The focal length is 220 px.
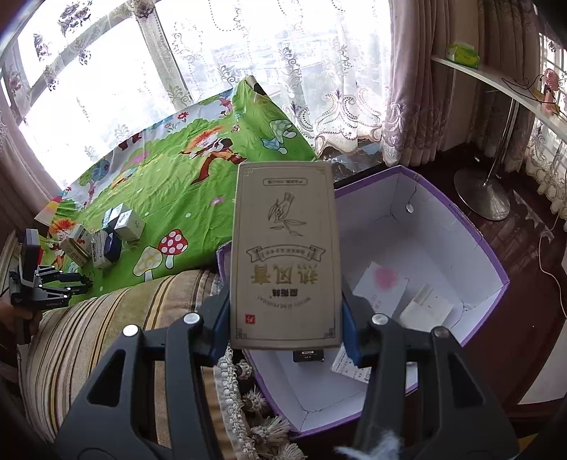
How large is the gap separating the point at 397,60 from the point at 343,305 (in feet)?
3.195

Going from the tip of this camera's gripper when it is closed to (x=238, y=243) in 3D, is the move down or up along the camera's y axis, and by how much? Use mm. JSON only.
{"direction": "up", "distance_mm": 25}

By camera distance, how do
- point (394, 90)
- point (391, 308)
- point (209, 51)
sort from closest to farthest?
point (391, 308) < point (209, 51) < point (394, 90)

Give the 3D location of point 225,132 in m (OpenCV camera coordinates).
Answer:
(-0.160, -0.230, 0.524)

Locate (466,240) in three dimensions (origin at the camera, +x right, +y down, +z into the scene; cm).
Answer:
(24.2, 2.8, 21.9)

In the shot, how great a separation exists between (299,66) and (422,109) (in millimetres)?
584

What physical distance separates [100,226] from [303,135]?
33.93 inches

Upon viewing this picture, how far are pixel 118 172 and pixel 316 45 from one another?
0.866m

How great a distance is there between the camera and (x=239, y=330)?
0.285 ft

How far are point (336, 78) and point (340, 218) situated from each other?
76.4 cm

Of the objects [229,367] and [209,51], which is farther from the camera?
[209,51]

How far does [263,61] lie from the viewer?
2.077 feet

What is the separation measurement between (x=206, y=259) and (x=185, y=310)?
0.102 m

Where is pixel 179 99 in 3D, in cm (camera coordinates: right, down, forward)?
(-38.7, -43.5, 62.9)

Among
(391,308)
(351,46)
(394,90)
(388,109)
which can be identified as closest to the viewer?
(391,308)

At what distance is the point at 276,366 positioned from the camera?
0.234m

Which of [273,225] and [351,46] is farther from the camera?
[351,46]

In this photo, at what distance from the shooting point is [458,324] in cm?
22.1

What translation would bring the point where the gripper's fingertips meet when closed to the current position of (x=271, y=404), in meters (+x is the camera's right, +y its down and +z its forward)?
(-0.015, 0.129, 0.014)

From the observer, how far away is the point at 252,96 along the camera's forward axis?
416 millimetres

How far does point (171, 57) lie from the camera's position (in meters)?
0.511

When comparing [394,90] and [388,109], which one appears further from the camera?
[388,109]

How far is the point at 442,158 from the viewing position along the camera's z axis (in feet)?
3.561

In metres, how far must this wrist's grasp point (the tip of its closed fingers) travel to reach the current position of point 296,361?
0.172

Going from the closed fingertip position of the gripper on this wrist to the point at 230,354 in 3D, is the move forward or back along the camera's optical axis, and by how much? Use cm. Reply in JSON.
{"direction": "forward", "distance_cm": 3.5}

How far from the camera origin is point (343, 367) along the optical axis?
8.35 inches

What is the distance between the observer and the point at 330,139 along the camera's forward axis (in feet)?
3.402
